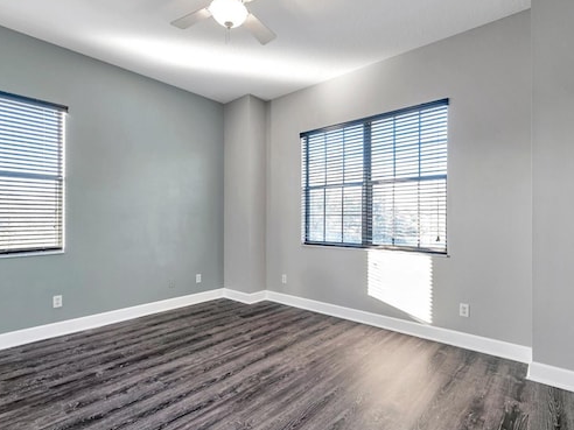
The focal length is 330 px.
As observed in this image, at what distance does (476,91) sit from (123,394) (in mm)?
3824

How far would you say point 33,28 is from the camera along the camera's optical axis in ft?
10.1

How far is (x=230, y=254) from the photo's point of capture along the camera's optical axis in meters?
4.99

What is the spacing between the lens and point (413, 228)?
3.47 meters

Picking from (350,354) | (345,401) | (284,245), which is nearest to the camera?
(345,401)

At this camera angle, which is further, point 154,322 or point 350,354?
point 154,322

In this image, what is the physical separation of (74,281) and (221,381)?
214 cm

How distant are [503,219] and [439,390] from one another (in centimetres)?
158

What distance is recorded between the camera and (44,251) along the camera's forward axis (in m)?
3.31

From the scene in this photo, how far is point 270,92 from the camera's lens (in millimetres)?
4675

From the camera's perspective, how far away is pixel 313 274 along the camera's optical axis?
439cm

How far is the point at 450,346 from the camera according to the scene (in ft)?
10.1

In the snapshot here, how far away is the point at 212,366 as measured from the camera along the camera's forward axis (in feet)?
8.80

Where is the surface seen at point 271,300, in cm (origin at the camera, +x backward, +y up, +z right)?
(-484, -126, -23)

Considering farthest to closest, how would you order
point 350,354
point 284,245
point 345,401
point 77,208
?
point 284,245 > point 77,208 > point 350,354 > point 345,401

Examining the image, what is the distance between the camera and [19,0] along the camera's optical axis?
2.71m

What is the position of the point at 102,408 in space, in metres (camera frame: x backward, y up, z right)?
(-2.07, -1.23, -1.18)

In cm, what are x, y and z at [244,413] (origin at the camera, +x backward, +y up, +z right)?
(-203, -124, -27)

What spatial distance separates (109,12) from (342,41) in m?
2.12

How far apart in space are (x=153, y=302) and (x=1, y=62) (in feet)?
9.58

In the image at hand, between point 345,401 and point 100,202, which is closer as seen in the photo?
point 345,401

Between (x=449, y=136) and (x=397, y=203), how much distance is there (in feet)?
2.74

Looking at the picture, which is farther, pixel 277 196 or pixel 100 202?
pixel 277 196
